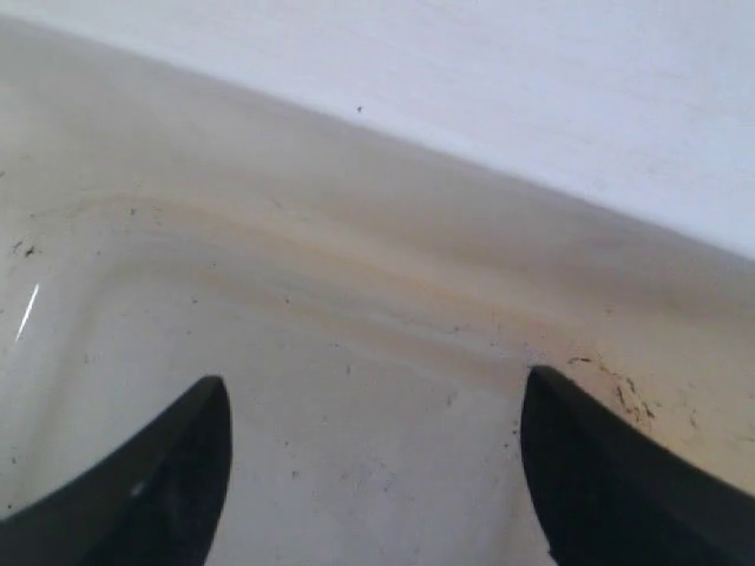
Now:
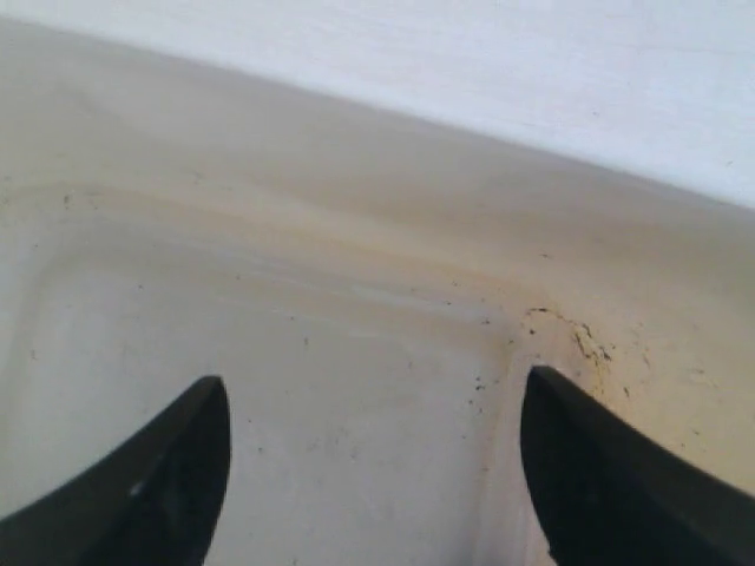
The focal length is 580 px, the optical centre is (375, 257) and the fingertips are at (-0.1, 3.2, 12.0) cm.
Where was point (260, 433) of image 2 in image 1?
[294, 456]
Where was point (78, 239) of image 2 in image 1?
[140, 251]
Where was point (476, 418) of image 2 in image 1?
[510, 462]
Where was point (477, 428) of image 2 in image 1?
[510, 472]
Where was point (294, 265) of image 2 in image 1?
[343, 294]
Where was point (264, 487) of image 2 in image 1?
[295, 511]
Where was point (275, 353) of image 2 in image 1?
[315, 378]
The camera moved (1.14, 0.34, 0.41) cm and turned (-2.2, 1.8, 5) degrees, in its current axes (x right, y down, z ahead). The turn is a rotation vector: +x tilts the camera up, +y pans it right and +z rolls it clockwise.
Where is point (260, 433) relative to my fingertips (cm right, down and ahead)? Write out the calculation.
In image 1: (294, 456)
Lens distortion: small
With the camera's turn undone = (294, 456) rotated by (2.2, -1.8, -5) degrees = (293, 439)
Parallax in x = 293 - 260 = 33 px
Pixels from centre = 293 - 375 = -82 px
Depth = (focal length * move right - pixels from centre * move ahead) / parallax = (580 * 1.14 - (-82) * 0.41) / 33 = (661.2 - (-33.62)) / 33 = 694.82 / 33 = 21.1 cm
Right of the camera = (x - centre x) * depth / focal length = (260 - 375) * 21.1 / 580 = -4.2 cm
Down from the camera = (y - centre y) * depth / focal length = (433 - 257) * 21.1 / 580 = 6.4 cm
Offset = (right, down, depth) - fingertips = (-4.2, 6.4, 21.1) - (-0.1, 3.2, 12.0) = (-4.1, 3.2, 9.1) cm
Between the fingers? no
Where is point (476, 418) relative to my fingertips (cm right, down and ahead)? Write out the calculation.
In image 1: (510, 462)
Lens distortion: small
With the camera's turn undone = (510, 462) rotated by (2.2, -1.8, -5) degrees = (505, 424)
Parallax in x = 505 - 476 = 29 px
Pixels from centre = 505 - 375 = 130 px
Depth = (focal length * move right - pixels from centre * move ahead) / parallax = (580 * 1.14 - 130 * 0.41) / 29 = (661.2 - 53.3) / 29 = 607.9 / 29 = 21.0 cm
Right of the camera = (x - centre x) * depth / focal length = (476 - 375) * 21.0 / 580 = 3.7 cm
Down from the camera = (y - centre y) * depth / focal length = (418 - 257) * 21.0 / 580 = 5.8 cm
Offset = (right, down, depth) - fingertips = (3.7, 5.8, 21.0) - (-0.1, 3.2, 12.0) = (3.8, 2.6, 9.0) cm
Between the fingers? no
